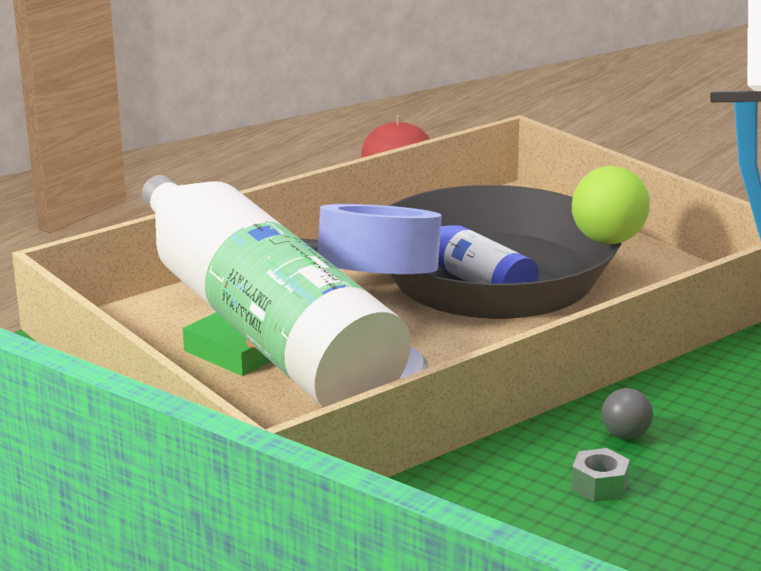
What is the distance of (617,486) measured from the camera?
112.8 cm

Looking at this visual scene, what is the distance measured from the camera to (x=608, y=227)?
4.598 feet

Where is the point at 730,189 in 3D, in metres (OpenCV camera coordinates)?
(0.962, -0.265, 4.238)

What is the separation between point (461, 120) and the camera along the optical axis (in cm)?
477.2

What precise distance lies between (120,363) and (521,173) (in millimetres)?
619

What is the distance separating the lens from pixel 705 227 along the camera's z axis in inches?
58.92

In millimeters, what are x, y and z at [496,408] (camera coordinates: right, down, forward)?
(91, 96, 1211)

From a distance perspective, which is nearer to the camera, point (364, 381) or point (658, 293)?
point (364, 381)

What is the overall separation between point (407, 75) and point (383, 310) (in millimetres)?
3920

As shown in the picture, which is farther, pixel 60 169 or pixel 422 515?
pixel 60 169

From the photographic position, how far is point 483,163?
1666 millimetres

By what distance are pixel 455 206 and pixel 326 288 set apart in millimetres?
439

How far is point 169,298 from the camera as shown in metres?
1.438

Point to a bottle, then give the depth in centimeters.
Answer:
[277, 290], 115.9 centimeters

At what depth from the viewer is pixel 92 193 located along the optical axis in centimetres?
407.3

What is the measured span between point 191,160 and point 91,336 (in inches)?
127.62

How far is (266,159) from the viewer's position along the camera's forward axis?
447.3 centimetres

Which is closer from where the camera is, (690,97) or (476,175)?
(476,175)
